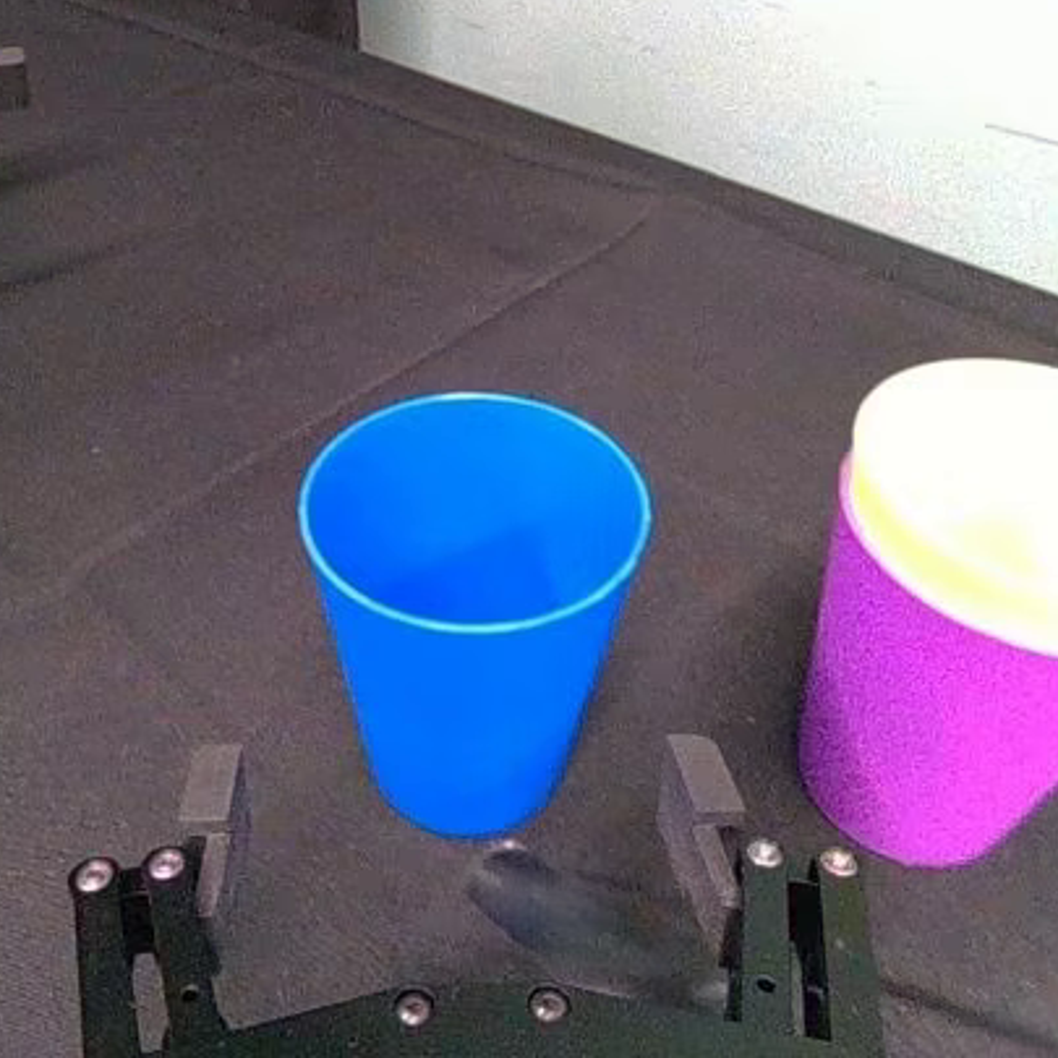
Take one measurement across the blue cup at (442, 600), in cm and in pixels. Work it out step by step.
Real span ≈ 8.8 cm
Edges: (377, 782), (516, 399)
Span in pixels = √((516 - 377)² + (782 - 399)²) = 407 px
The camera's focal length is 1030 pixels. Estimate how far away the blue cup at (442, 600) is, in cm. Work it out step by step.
Distance from the camera = focal length · real span / span in pixels = 1030 · 8.8 / 407 = 22.3 cm
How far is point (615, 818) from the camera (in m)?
0.23
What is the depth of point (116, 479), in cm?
31.9
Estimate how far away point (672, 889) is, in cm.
21.4
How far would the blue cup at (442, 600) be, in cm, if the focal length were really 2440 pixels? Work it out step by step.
Distance from the camera = focal length · real span / span in pixels = 2440 · 8.8 / 407 = 52.8 cm
